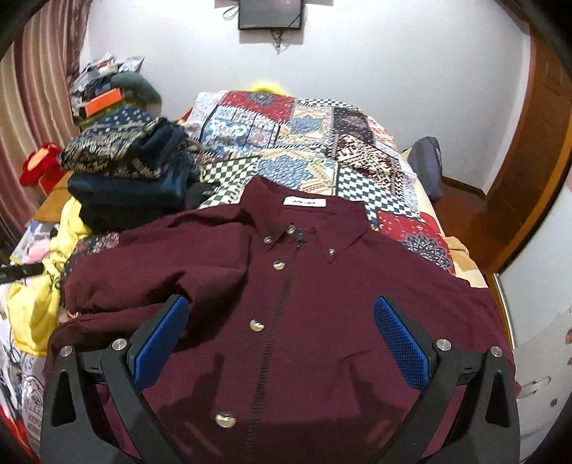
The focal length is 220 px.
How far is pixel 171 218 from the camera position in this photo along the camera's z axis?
31.4cm

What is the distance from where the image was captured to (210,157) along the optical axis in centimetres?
51.0

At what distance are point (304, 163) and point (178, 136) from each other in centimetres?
24.9

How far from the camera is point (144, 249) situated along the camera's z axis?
282 mm

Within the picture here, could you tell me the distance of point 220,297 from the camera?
0.644 feet

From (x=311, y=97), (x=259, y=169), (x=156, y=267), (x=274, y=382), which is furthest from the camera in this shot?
(x=311, y=97)

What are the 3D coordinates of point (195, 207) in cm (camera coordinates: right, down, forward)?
(-14.7, -5.0, 36.8)

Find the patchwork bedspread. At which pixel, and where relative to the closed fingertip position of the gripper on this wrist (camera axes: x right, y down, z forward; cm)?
(286, 132), offset (2.3, -36.0, 50.7)

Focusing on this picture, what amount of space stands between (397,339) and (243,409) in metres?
0.110

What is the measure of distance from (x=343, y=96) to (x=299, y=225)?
1.349 metres

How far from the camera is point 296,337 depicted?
0.609 ft

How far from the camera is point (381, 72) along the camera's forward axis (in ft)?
3.345

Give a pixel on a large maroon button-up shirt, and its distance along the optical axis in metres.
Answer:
(322, 307), 0.222 metres

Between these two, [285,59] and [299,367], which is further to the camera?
[285,59]

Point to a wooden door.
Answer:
(529,171)

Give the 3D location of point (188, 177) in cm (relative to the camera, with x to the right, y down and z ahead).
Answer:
(-18.2, -11.9, 41.0)

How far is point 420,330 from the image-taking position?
0.073m

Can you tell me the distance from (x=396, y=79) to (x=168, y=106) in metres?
1.691

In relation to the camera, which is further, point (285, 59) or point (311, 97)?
point (311, 97)

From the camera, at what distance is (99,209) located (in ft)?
0.998
